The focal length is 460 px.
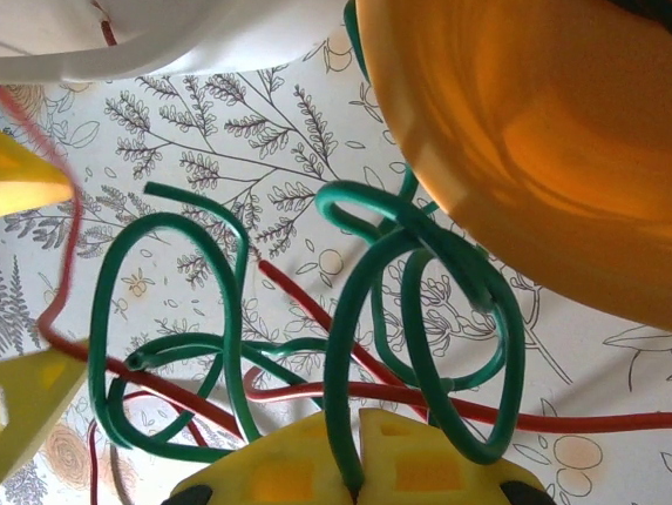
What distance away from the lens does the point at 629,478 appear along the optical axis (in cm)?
12.5

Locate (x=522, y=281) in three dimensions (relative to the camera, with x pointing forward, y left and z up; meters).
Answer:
(0.128, -0.053, -0.008)

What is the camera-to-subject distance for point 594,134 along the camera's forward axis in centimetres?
10.9

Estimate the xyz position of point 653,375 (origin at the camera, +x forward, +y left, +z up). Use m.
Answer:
(0.117, -0.084, -0.033)

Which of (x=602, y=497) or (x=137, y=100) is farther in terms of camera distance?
(x=137, y=100)

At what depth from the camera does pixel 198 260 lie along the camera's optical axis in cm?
18.1

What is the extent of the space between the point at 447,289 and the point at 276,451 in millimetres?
82

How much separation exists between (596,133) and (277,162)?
0.314 feet

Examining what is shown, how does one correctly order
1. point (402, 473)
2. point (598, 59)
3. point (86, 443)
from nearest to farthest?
point (402, 473), point (598, 59), point (86, 443)

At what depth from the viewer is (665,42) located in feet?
0.329

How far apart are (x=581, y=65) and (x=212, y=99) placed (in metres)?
0.117

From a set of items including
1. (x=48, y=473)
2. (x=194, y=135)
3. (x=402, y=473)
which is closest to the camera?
(x=402, y=473)

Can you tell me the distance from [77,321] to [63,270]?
0.025 metres

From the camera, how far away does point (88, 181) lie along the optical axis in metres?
0.200

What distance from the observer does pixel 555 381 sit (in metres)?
0.129

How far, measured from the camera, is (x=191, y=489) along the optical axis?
0.063 m

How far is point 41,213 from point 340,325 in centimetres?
21.3

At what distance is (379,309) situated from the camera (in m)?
0.144

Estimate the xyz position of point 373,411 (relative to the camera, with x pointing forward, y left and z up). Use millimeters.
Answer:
(85, -7, -30)

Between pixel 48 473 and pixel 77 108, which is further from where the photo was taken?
pixel 48 473

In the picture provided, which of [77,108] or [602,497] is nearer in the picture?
[602,497]

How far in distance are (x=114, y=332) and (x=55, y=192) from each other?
105 mm

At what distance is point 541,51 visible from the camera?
110 millimetres
